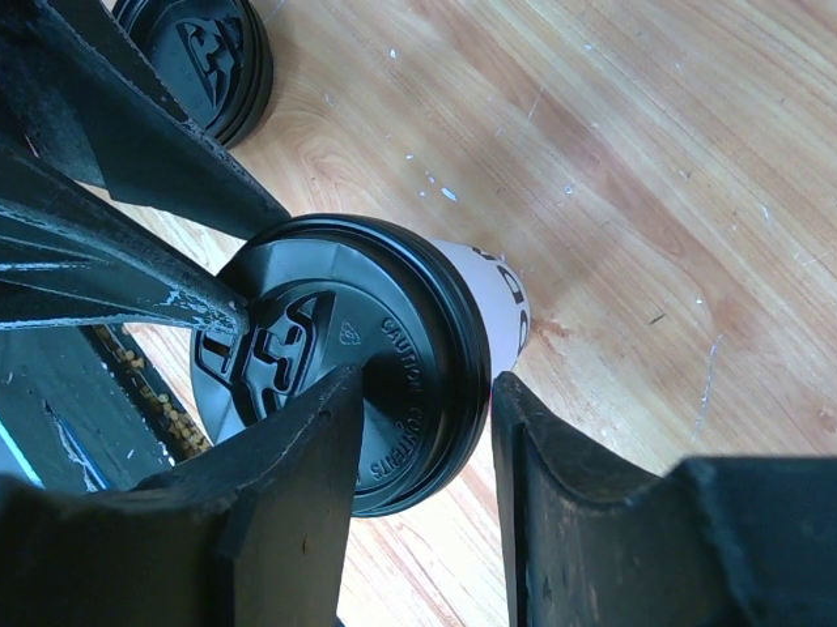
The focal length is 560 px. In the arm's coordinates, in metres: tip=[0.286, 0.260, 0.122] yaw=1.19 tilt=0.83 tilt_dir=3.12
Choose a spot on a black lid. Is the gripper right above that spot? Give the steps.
Black lid: at (356, 293)
Where the gripper would land: (427, 378)
Error right in the picture: about -0.016 m
Error up in the picture: about 0.023 m
Picture right, in the arm's axes = (cos(yaw), sin(yaw)) = (cos(1.19), sin(1.19)) = (0.372, 0.928)
Picture up, in the arm's axes = (-sin(yaw), cos(yaw)) = (-0.928, 0.372)
Move = error right * picture right + error up * picture up = -0.016 * (0.372, 0.928) + 0.023 * (-0.928, 0.372) = (-0.027, -0.006) m
Target = tip + move = (0.286, 0.260) + (-0.027, -0.006) = (0.259, 0.254) m
Distance to move = sqrt((-0.027)^2 + (-0.006)^2) = 0.028 m
Lined up (within 0.02 m)? 0.028 >= 0.02, so no
